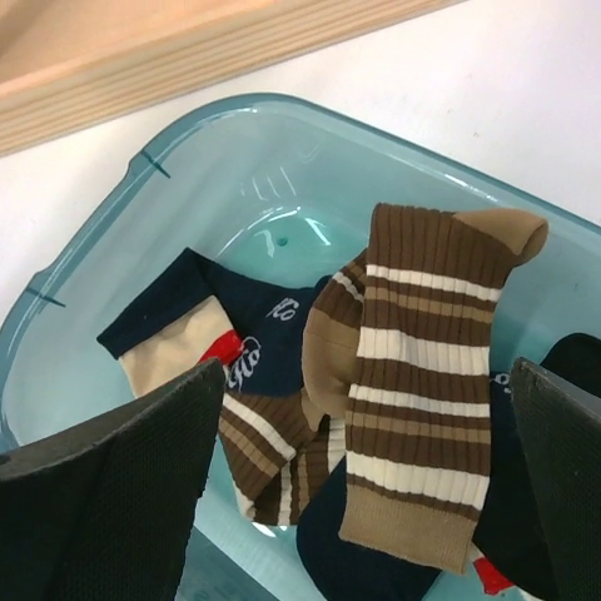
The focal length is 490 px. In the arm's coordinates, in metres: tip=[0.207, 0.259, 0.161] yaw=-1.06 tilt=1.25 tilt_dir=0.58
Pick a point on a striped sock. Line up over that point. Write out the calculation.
Striped sock: at (416, 363)
Where the gripper would land: (403, 413)
Offset right in the image ≈ 0.006 m
Offset up in the image ≈ 0.024 m
Image right, in the arm's axes = (cos(yaw), sin(yaw)) = (cos(-1.06), sin(-1.06)) = (0.489, -0.872)
Image up, in the arm's axes = (-sin(yaw), cos(yaw)) = (0.872, 0.489)
Move = offset right * image right + offset up * image up = 0.006 * (0.489, -0.872) + 0.024 * (0.872, 0.489) = (0.024, 0.007) m
New position = tip + move = (0.207, 0.259) + (0.024, 0.007) = (0.231, 0.266) m
Distance to move = sqrt(0.024^2 + 0.007^2) = 0.025 m
Lined up already (within 0.02 m)? 0.025 >= 0.02, so no
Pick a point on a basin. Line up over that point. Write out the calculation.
Basin: at (99, 251)
Where the gripper would land: (403, 413)
Offset right in the image ≈ -0.178 m
Offset up in the image ≈ 0.098 m
Image right, in the arm's axes = (cos(yaw), sin(yaw)) = (cos(-1.06), sin(-1.06)) = (0.489, -0.872)
Image up, in the arm's axes = (-sin(yaw), cos(yaw)) = (0.872, 0.489)
Move = offset right * image right + offset up * image up = -0.178 * (0.489, -0.872) + 0.098 * (0.872, 0.489) = (-0.002, 0.203) m
New position = tip + move = (0.207, 0.259) + (-0.002, 0.203) = (0.205, 0.462) m
Distance to move = sqrt((-0.002)^2 + 0.203^2) = 0.203 m
Lined up already (within 0.02 m)? 0.203 >= 0.02, so no
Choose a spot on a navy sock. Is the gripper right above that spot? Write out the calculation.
Navy sock: at (266, 338)
Where the gripper would land: (403, 413)
Offset right in the image ≈ -0.086 m
Offset up in the image ≈ 0.052 m
Image right, in the arm's axes = (cos(yaw), sin(yaw)) = (cos(-1.06), sin(-1.06)) = (0.489, -0.872)
Image up, in the arm's axes = (-sin(yaw), cos(yaw)) = (0.872, 0.489)
Move = offset right * image right + offset up * image up = -0.086 * (0.489, -0.872) + 0.052 * (0.872, 0.489) = (0.003, 0.100) m
New position = tip + move = (0.207, 0.259) + (0.003, 0.100) = (0.210, 0.359) m
Distance to move = sqrt(0.003^2 + 0.100^2) = 0.100 m
Lined up (within 0.02 m)? 0.100 >= 0.02, so no
